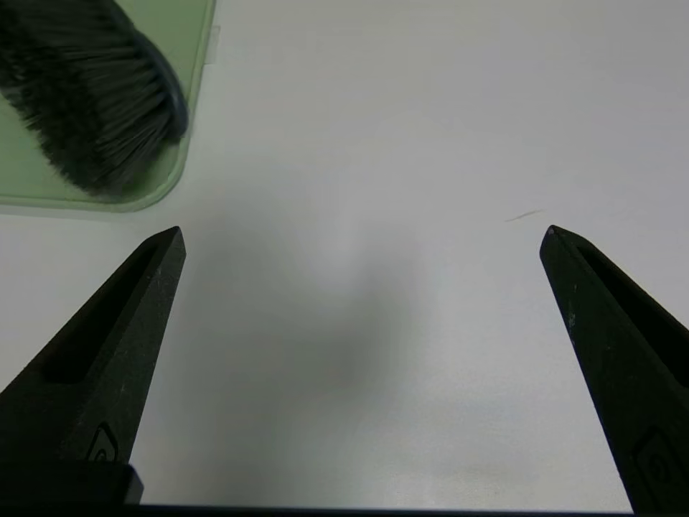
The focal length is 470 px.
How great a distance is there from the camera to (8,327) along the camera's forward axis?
24.8 cm

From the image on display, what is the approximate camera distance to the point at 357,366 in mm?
247

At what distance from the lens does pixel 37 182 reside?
0.882ft

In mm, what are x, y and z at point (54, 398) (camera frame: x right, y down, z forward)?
(-42, 21, 65)

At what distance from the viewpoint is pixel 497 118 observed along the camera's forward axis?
11.42 inches

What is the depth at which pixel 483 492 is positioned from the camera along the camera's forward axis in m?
0.232

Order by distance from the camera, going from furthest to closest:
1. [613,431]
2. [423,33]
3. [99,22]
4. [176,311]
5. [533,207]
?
[423,33] > [533,207] > [176,311] > [99,22] > [613,431]

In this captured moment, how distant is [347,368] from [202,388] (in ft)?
0.254

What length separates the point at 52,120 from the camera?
0.211m

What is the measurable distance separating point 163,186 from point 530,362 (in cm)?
22.8

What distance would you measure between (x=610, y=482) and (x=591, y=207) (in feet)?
0.481

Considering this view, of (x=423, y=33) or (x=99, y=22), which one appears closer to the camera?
(x=99, y=22)

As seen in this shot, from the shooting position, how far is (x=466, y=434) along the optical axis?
0.784 ft

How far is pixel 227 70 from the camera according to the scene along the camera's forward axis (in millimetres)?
296

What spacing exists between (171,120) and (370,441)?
0.673ft

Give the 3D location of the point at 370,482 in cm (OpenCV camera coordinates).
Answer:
(1.3, 11.2, 23.2)

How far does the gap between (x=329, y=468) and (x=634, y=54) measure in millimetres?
312

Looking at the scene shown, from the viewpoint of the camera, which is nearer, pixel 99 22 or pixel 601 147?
pixel 99 22

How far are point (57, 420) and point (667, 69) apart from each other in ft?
1.211

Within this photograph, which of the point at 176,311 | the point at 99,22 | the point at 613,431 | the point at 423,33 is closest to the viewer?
the point at 613,431

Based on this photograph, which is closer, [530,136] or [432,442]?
[432,442]

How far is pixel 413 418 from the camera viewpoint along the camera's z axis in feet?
0.789

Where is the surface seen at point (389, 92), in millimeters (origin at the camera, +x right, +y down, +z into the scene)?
(28, -103, 294)
